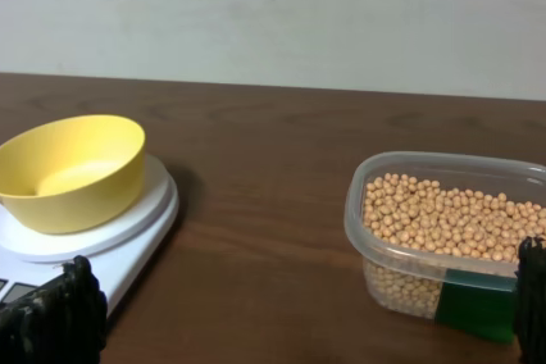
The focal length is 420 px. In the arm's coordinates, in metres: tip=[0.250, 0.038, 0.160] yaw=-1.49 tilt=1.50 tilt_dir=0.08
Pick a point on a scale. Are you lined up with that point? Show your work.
Scale: at (3, 260)
Where the gripper would land if lowered vertically: below the image
Offset right in the image ~ -0.223 m
Offset up in the image ~ 0.161 m
Image right, in the arm's axes = (cos(yaw), sin(yaw)) = (cos(-1.49), sin(-1.49)) = (0.081, -0.997)
Image up, in the arm's axes = (-sin(yaw), cos(yaw)) = (0.997, 0.081)
Move = offset right * image right + offset up * image up = -0.223 * (0.081, -0.997) + 0.161 * (0.997, 0.081) = (0.142, 0.235) m
Goal = tip + move = (0.250, 0.038) + (0.142, 0.235) = (0.392, 0.273) m
Distance to move = sqrt(0.142**2 + 0.235**2) = 0.275 m
Lined up (within 0.02 m)? 0.275 >= 0.02, so no
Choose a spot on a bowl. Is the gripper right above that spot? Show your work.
Bowl: at (63, 174)
Where the gripper would land if lowered vertically: below the image
Offset right in the image ~ -0.208 m
Offset up in the image ~ 0.240 m
Image right, in the arm's axes = (cos(yaw), sin(yaw)) = (cos(-1.49), sin(-1.49)) = (0.081, -0.997)
Image up, in the arm's axes = (-sin(yaw), cos(yaw)) = (0.997, 0.081)
Move = offset right * image right + offset up * image up = -0.208 * (0.081, -0.997) + 0.240 * (0.997, 0.081) = (0.222, 0.227) m
Goal = tip + move = (0.250, 0.038) + (0.222, 0.227) = (0.472, 0.265) m
Distance to move = sqrt(0.222**2 + 0.227**2) = 0.318 m
Lined up (within 0.02 m)? 0.318 >= 0.02, so no
